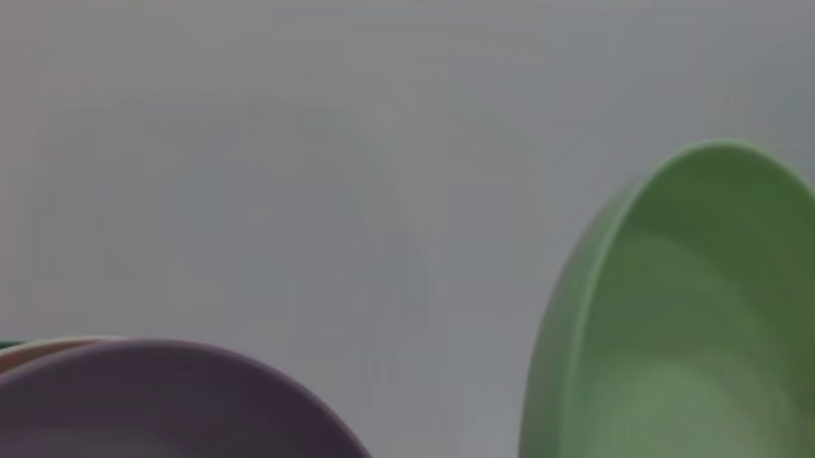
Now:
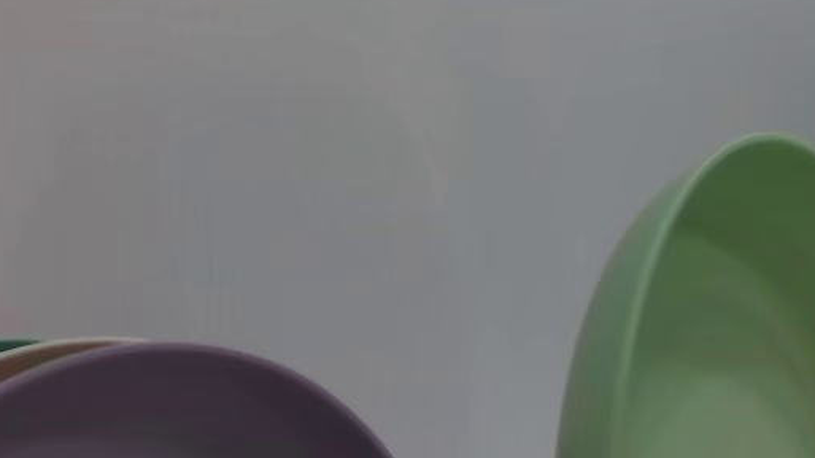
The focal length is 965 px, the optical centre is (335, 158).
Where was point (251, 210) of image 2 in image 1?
[237, 221]
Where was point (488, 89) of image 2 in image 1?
[467, 104]
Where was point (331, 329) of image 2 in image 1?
[314, 336]
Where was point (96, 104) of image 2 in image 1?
[87, 119]
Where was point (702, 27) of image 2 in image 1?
[675, 43]
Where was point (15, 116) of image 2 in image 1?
[9, 131]
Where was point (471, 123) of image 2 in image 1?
[450, 136]
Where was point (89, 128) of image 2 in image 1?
[81, 141]
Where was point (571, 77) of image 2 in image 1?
[547, 91]
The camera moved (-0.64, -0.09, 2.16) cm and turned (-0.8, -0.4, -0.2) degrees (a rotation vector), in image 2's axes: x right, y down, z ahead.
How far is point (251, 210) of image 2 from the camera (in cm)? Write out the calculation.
Match in image 1: (237, 221)
Lens distortion: small
Without the rotation = (237, 221) rotated by (0.8, 0.4, 0.2) degrees = (244, 207)
Shift in x = 244 - 251 = -7 px, too small to triangulate
Depth by eye: about 52.3 cm
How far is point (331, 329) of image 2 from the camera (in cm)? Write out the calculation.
Match in image 1: (314, 336)
Lens distortion: small
Without the rotation = (314, 336) rotated by (0.8, 0.4, 0.2) degrees = (320, 322)
Shift in x = 320 - 331 = -11 px
Pixels from centre = 320 - 335 = -15 px
Depth = (focal length * move right - pixels from centre * move ahead) / shift = (965 * (-0.64) - (-15) * 2.16) / (-11) = (-617.6 - (-32.4)) / (-11) = -585.2 / (-11) = 53.2 cm
